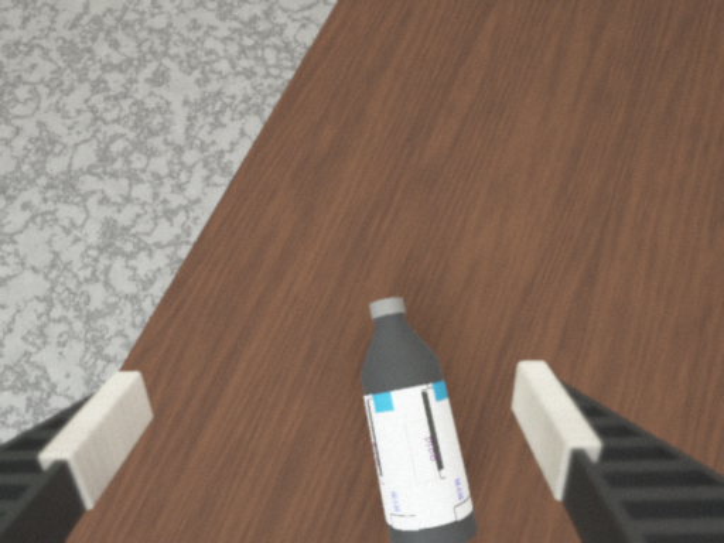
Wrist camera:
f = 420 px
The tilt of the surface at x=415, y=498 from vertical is 70 degrees.
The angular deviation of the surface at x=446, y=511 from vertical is 75 degrees.
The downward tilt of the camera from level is 75 degrees.
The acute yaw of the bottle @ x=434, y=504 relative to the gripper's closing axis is 81 degrees.
